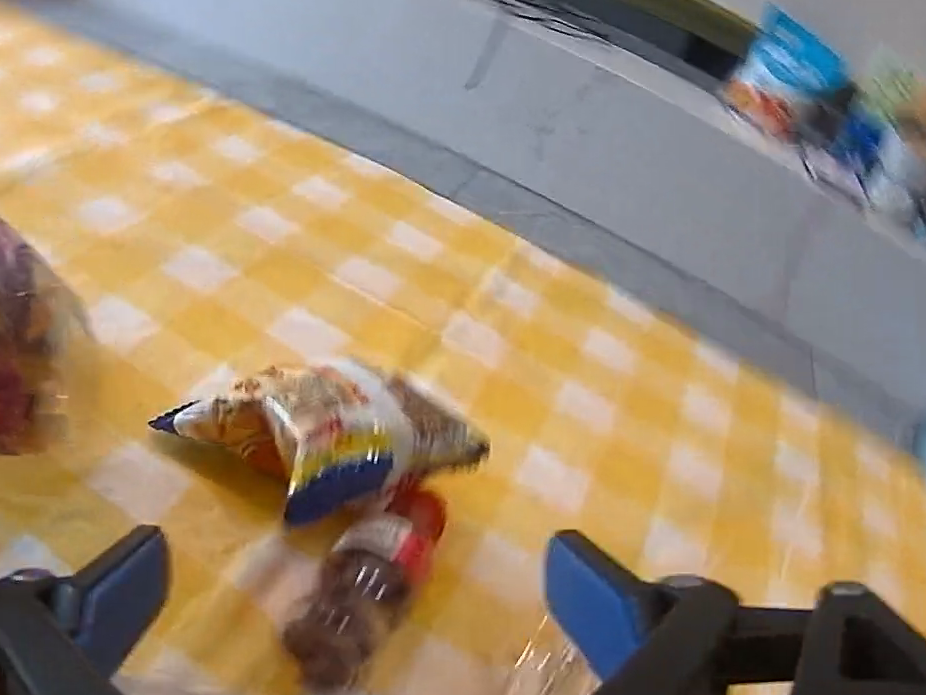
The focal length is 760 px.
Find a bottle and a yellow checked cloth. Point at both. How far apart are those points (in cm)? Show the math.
Bottle: pixel (379, 561), depth ≈ 21.9 cm
Yellow checked cloth: pixel (218, 240), depth ≈ 37.0 cm
Gap across the image ≈ 14.3 cm
Depth gap = 37.0 - 21.9 = 15.1 cm
Total distance = sqrt(gap across the image^2 + depth gap^2) = sqrt(14.3^2 + 15.1^2) = 20.8 cm
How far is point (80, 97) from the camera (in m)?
0.45
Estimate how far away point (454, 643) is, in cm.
23.9
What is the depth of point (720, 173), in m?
1.25
